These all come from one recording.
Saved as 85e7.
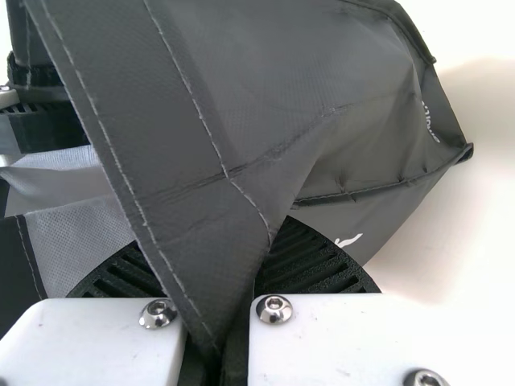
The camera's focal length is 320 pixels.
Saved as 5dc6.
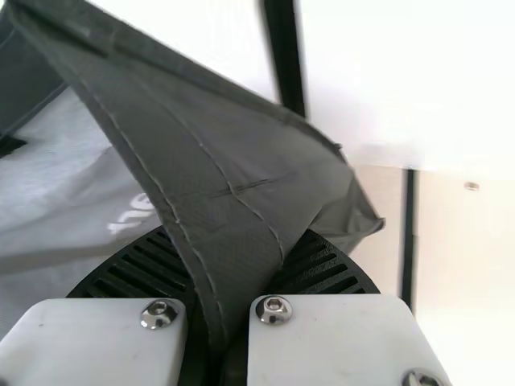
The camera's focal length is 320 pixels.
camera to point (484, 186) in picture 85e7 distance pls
328 millimetres
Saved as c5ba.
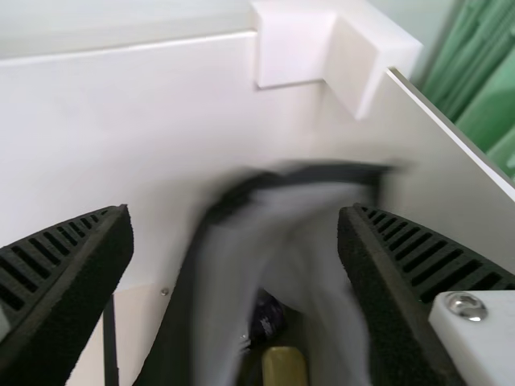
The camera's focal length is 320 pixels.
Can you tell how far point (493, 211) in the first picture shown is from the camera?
316 millimetres
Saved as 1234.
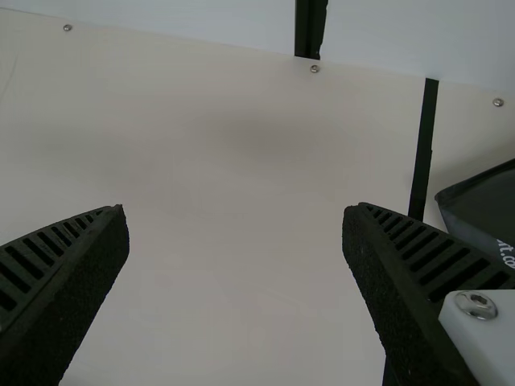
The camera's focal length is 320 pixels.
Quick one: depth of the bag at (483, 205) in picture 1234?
338 millimetres
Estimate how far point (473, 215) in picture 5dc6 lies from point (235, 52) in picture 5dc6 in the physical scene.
418 millimetres
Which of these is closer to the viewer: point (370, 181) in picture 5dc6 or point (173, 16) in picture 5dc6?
point (173, 16) in picture 5dc6
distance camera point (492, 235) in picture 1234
325 millimetres
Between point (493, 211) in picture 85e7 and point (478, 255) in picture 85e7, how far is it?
48 millimetres
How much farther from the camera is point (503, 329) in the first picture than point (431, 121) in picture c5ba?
94 millimetres
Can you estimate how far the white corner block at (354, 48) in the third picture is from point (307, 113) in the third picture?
117 millimetres
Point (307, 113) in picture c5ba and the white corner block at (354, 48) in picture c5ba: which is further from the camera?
point (307, 113) in picture c5ba
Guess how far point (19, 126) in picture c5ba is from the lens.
254 millimetres
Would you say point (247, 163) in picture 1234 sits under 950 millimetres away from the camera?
yes
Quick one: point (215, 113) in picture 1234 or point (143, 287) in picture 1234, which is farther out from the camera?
point (215, 113) in picture 1234
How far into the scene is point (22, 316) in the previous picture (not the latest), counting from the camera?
64 millimetres
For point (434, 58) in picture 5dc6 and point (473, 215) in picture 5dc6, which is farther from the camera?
point (473, 215) in picture 5dc6
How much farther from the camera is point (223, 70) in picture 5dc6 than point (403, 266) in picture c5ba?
358 millimetres
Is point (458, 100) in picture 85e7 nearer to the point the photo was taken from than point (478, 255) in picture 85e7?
no
